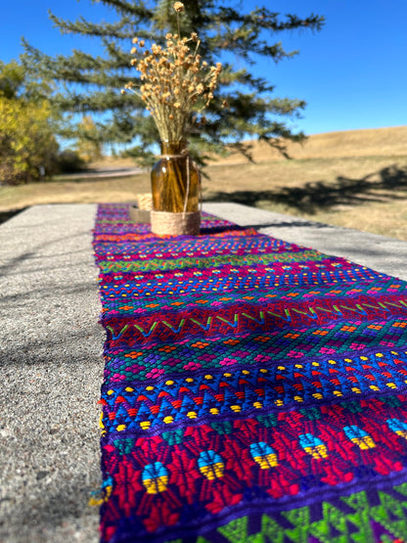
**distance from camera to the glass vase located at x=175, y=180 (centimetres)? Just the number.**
90.3

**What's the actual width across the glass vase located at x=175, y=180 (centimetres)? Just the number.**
8.0

